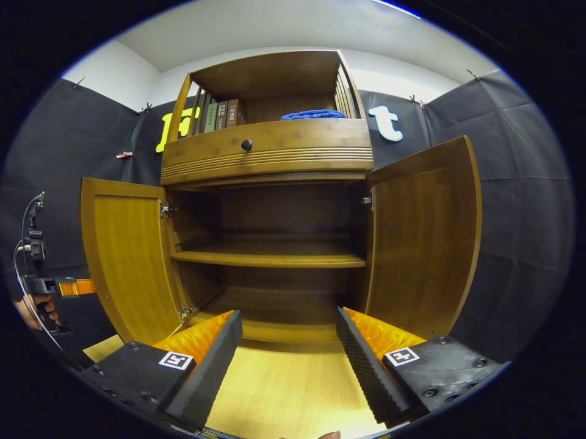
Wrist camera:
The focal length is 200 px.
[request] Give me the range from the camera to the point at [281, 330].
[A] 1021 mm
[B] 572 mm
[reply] B
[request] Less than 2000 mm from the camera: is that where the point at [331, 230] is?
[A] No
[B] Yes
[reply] B
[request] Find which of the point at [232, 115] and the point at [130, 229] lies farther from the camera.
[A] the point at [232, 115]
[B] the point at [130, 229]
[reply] A
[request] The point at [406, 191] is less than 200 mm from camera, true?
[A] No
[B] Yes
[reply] A
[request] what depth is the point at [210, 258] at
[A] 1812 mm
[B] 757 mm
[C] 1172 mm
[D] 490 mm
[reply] D
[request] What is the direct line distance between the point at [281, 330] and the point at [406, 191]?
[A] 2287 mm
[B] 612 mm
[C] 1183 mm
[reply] B
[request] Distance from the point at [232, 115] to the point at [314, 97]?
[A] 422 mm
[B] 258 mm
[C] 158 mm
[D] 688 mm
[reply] A
